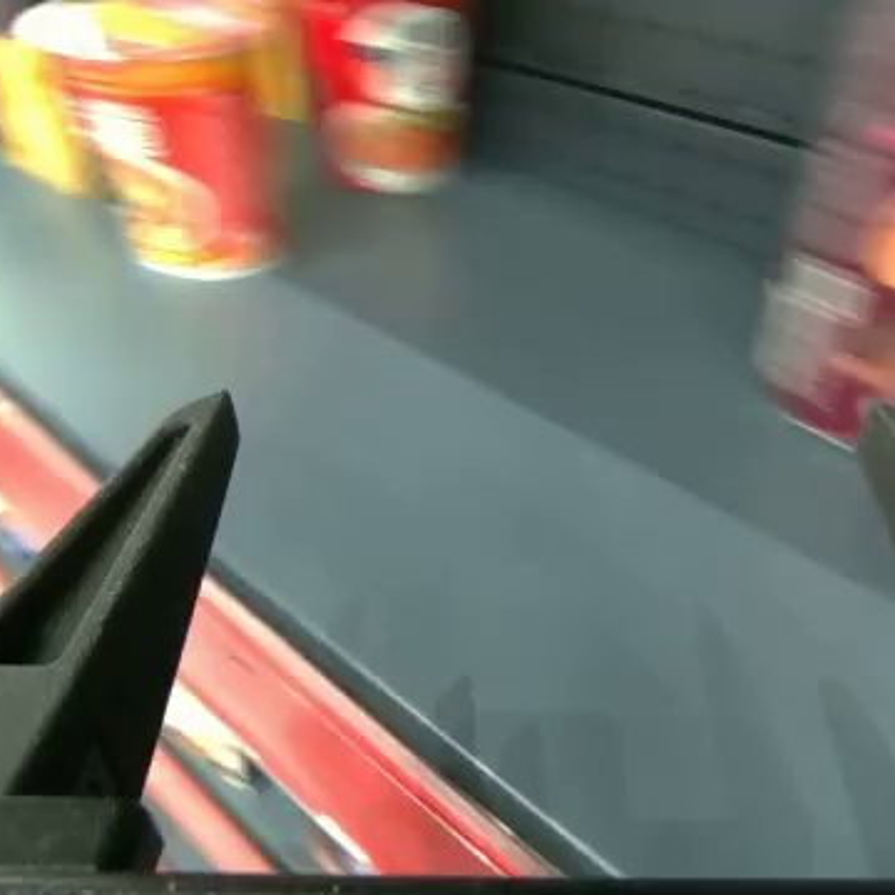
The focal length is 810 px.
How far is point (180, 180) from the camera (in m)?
0.39
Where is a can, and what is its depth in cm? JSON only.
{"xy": [391, 45], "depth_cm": 42.3}
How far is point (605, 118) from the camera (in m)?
0.45
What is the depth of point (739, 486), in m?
0.31
